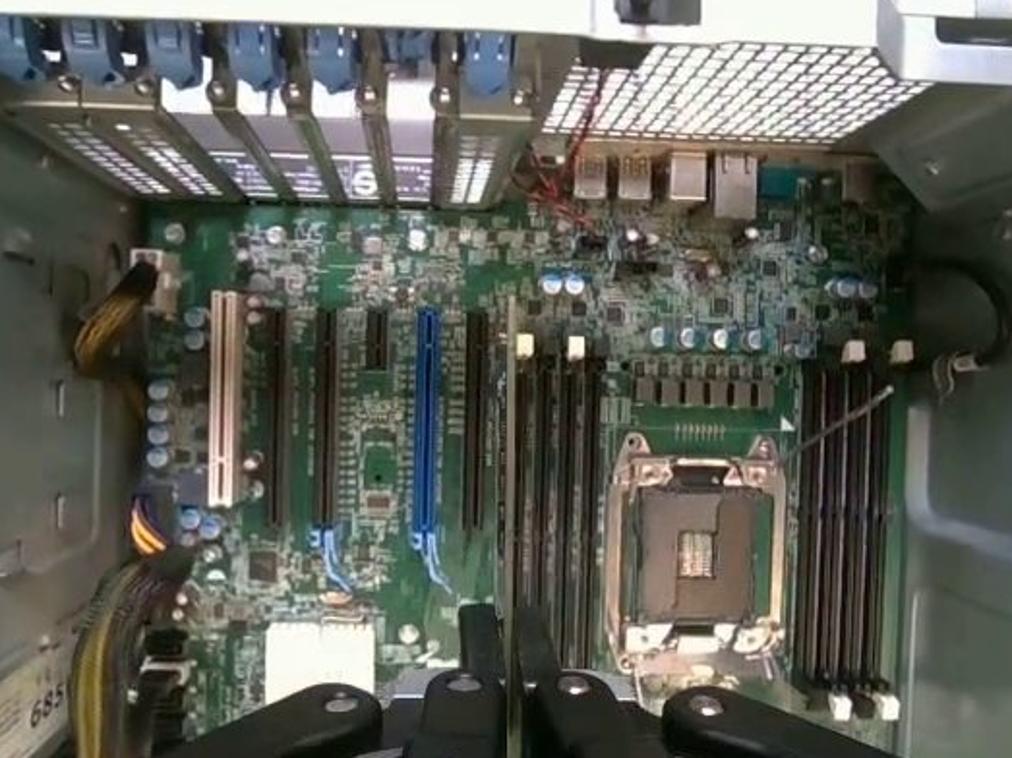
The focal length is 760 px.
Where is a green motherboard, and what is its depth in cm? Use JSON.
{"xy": [476, 405], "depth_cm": 31.2}
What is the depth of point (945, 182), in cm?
25.6
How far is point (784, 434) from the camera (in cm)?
32.4
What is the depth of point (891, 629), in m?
0.325
